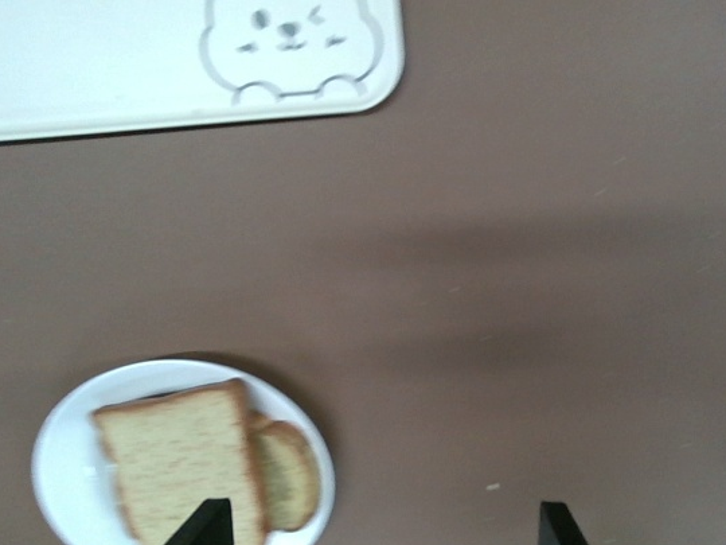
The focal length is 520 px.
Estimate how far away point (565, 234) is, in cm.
41.1
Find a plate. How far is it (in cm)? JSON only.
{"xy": [70, 470], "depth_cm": 40.7}
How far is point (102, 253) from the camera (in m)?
0.379
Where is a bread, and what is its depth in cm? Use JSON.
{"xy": [182, 450], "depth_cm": 37.0}
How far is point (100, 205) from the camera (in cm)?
36.7
